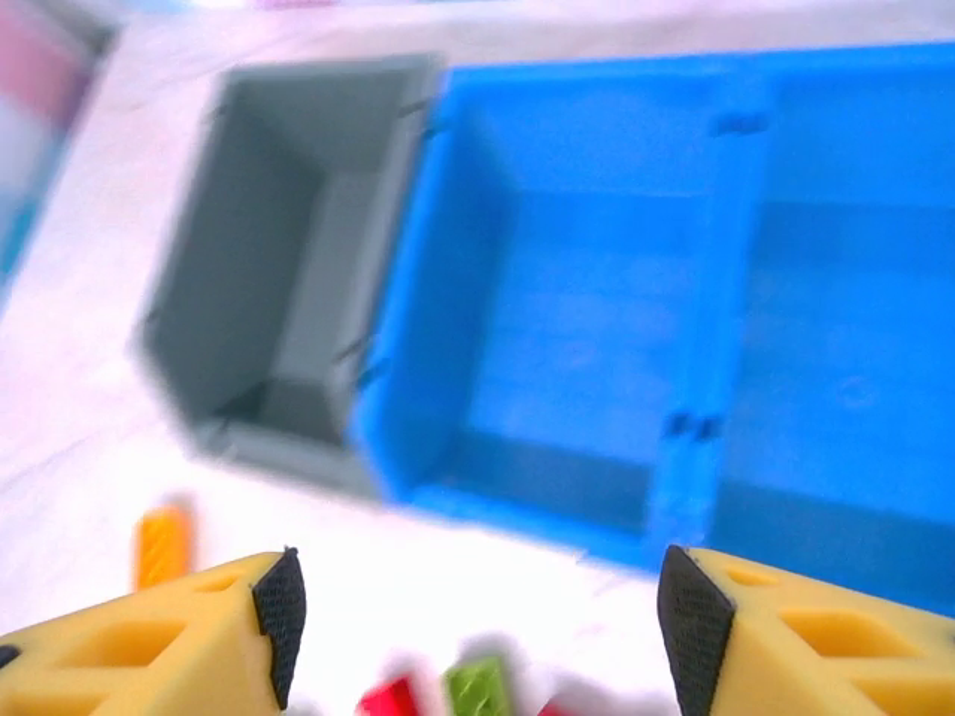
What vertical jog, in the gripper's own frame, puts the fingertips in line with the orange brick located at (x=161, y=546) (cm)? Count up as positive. -23.3
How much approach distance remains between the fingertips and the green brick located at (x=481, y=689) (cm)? 14.0
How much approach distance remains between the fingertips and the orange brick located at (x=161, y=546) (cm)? 24.7
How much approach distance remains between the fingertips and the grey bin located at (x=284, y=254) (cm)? 35.9
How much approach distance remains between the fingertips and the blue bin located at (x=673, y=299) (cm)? 26.8
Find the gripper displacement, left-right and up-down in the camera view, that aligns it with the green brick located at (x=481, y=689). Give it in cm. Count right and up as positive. 0.4, -23.2
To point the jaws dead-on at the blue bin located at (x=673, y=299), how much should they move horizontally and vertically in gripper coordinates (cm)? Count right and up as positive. 12.0, -5.1
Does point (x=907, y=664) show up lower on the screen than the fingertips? yes
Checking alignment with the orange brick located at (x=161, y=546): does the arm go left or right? left
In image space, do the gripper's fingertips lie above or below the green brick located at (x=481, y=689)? above
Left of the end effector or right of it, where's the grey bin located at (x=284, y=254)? left
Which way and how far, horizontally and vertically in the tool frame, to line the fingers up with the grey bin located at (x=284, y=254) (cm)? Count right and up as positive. -14.3, -5.0
